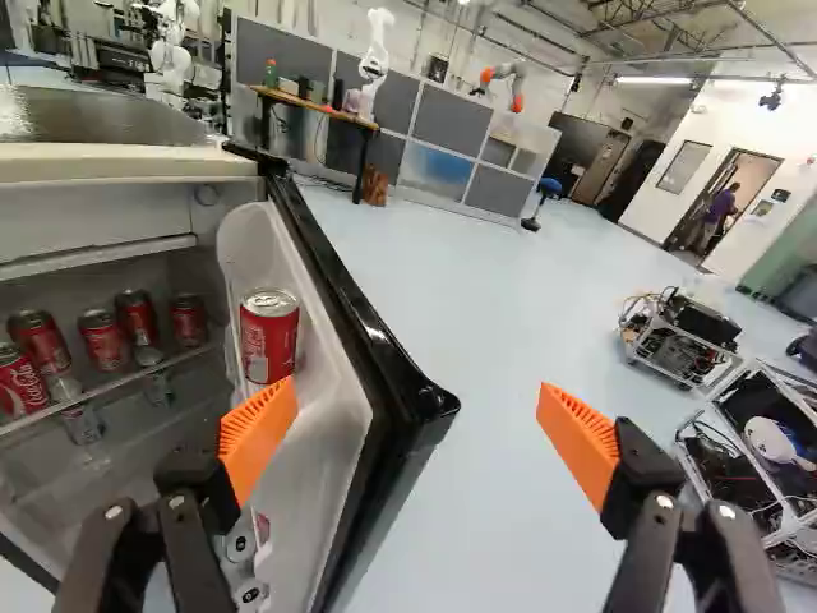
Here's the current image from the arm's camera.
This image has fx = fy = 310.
Operator: Would someone who claims the fridge at (106,217) lies right of the image centre be mistaken?
Robot: yes
Operator: If the fridge at (106,217) were shoved to the right across the picture, would it head toward the middle or the edge?
Robot: the middle
